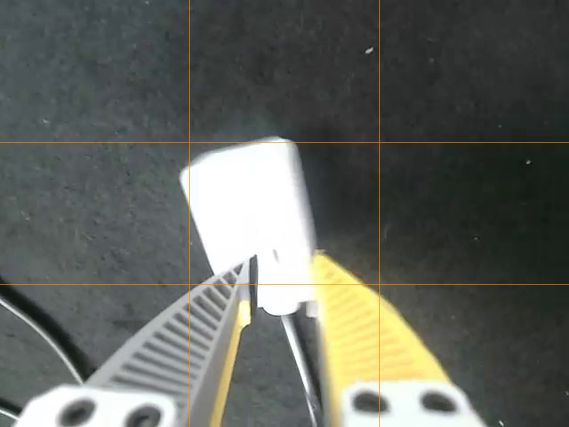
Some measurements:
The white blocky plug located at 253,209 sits 0.124 meters from the camera.
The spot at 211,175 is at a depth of 0.123 meters.
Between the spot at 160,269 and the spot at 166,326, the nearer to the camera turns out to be the spot at 166,326.
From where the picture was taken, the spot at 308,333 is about 0.147 meters away.
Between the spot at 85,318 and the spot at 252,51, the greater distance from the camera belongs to the spot at 85,318.
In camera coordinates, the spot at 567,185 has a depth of 0.122 meters.
